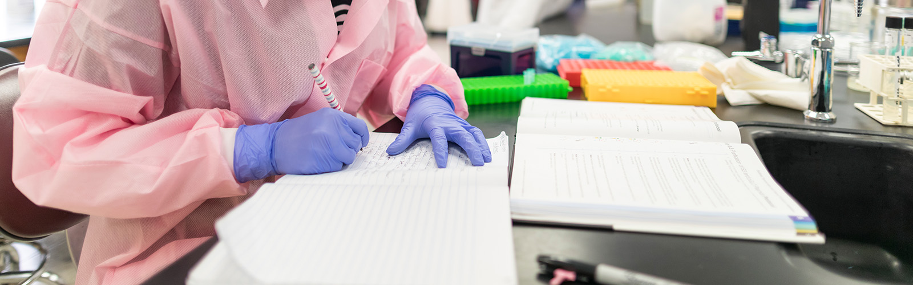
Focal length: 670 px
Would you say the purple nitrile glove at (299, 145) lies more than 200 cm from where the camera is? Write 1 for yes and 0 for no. 0
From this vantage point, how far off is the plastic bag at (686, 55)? 125.3 cm
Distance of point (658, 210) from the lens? 58.0 cm
